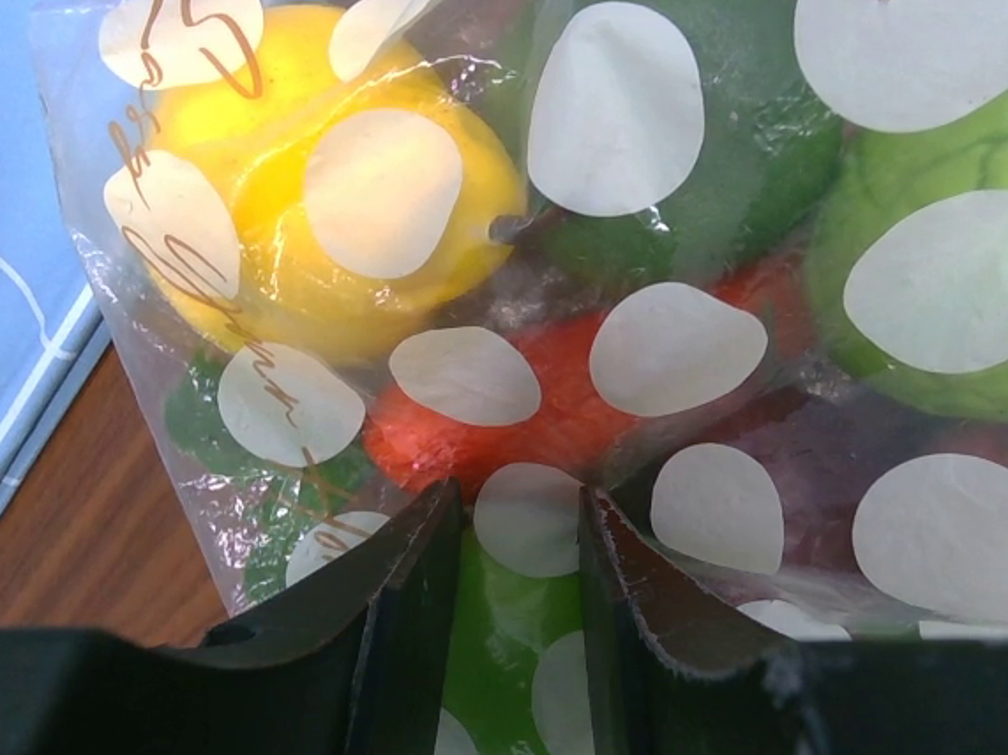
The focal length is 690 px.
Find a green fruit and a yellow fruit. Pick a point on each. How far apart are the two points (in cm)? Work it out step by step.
Green fruit: pixel (987, 254), depth ≈ 9.4 cm
Yellow fruit: pixel (316, 187), depth ≈ 11.1 cm
Offset in the image plane ≈ 9.9 cm
Depth offset = 11.1 - 9.4 = 1.7 cm
Straight-line distance = √(offset in the image plane² + depth offset²) = √(9.9² + 1.7²) = 10.0 cm
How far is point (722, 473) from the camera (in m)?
0.125
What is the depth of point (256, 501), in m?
0.143
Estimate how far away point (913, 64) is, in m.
0.090
